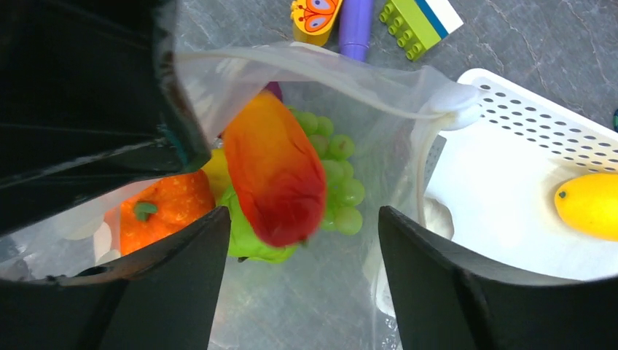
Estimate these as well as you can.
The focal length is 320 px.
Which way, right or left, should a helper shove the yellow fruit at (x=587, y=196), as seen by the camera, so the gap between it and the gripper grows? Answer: right
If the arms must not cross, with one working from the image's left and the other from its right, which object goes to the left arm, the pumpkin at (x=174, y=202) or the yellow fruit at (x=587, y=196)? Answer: the pumpkin
